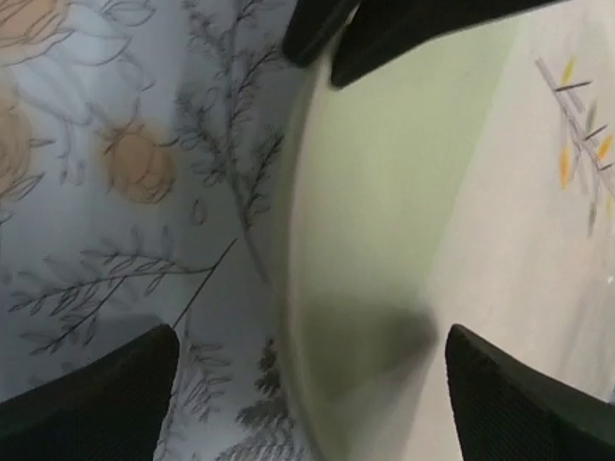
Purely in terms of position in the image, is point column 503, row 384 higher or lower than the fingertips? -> lower
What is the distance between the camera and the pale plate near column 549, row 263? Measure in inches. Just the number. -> 8.5
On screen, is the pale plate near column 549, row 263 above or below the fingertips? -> above
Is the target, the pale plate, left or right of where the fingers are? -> right
